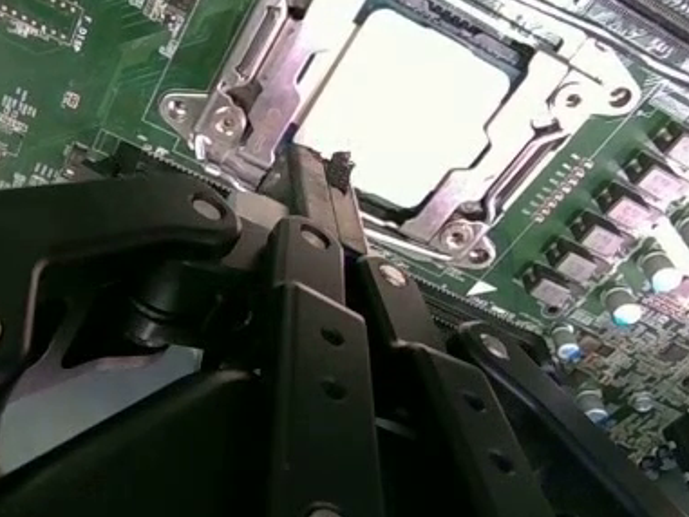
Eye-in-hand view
Relative to the camera, the point at (163, 150) sits at a depth of one hundred eighty-seven millimetres.
The depth of the cpu cover near (270, 38) is one hundred sixty-three millimetres.
For the point at (400, 122) versus the point at (539, 264), closer to the camera is the point at (400, 122).
The range from the camera to the point at (263, 38) is one hundred sixty-three millimetres.
From the look of it, the point at (476, 56) is one hundred sixty-eight millimetres from the camera.
Seen from the camera, the point at (306, 228) lies at a depth of one hundred twenty-three millimetres.
